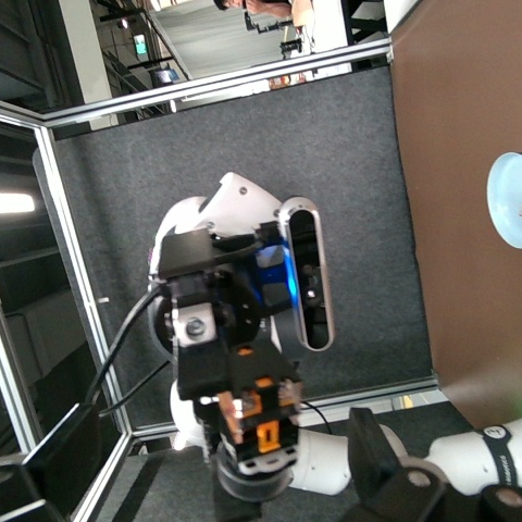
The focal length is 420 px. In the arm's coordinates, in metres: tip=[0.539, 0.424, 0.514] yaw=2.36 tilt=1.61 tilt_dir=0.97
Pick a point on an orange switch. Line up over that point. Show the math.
Orange switch: pixel (269, 437)
Where the gripper would land: (239, 414)
Offset right in the image ≈ 0.021 m
Offset up in the image ≈ -0.009 m
Image right, in the arm's axes = (cos(yaw), sin(yaw)) = (cos(2.36), sin(2.36)) = (-0.710, 0.704)
Image up, in the arm's axes = (-sin(yaw), cos(yaw)) = (-0.704, -0.710)
Move = offset right × image right + offset up × image up = 0.021 × (-0.710, 0.704) + (-0.009) × (-0.704, -0.710) = (-0.009, 0.021) m
New position = tip + move = (0.539, 0.424) + (-0.009, 0.021) = (0.530, 0.445) m
Length of the move = √((-0.009)² + 0.021²) = 0.023 m
Lined up already (within 0.02 m)? 0.023 ≥ 0.02, so no
